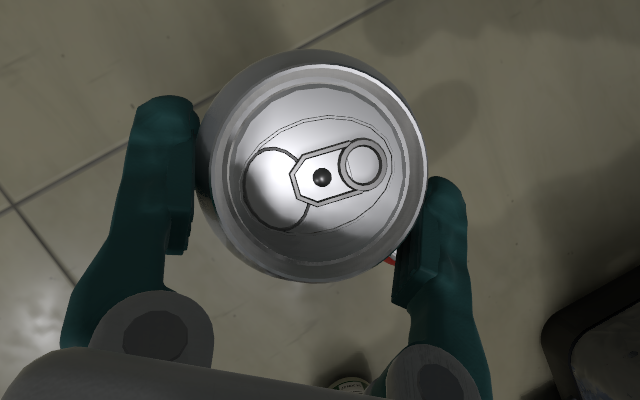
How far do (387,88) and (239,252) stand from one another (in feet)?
0.184

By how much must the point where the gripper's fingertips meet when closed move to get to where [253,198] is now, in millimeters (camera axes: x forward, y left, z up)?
(-24, 13, -10)

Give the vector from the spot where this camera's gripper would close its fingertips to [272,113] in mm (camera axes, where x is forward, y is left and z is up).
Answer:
(-27, 8, 11)

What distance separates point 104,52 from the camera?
1.202 feet

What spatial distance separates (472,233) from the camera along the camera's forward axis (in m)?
0.462

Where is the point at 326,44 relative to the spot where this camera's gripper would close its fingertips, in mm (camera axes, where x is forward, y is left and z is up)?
(276, -10, 147)

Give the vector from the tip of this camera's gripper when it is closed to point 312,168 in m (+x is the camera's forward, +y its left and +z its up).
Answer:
(-0.025, -0.002, -0.002)

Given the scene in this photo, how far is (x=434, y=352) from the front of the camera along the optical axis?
7.7 centimetres

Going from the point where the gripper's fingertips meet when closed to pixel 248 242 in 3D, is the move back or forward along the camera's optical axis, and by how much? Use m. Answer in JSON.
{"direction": "back", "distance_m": 0.022}

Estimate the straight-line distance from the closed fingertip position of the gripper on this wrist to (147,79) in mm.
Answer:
318

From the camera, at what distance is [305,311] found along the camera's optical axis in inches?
17.44

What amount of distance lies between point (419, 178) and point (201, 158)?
5.6 centimetres

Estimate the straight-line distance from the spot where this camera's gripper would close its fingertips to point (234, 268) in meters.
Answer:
0.322

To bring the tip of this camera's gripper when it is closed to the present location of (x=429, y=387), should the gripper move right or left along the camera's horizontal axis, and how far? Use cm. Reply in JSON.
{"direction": "right", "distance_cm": 2.3}

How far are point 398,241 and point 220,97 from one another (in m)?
0.059

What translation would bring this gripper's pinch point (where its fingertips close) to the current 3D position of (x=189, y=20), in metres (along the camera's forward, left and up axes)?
(0.251, 0.120, 0.160)

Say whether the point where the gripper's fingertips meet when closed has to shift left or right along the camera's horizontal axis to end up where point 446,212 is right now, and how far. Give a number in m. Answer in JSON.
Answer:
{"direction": "right", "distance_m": 0.040}

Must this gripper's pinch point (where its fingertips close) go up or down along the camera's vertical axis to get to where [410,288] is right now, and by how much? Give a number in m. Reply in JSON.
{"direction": "down", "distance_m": 0.032}

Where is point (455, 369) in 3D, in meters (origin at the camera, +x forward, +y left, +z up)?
(0.076, -0.026, -0.033)

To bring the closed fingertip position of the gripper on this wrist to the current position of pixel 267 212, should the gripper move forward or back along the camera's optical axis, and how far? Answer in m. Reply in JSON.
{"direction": "back", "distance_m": 0.023}
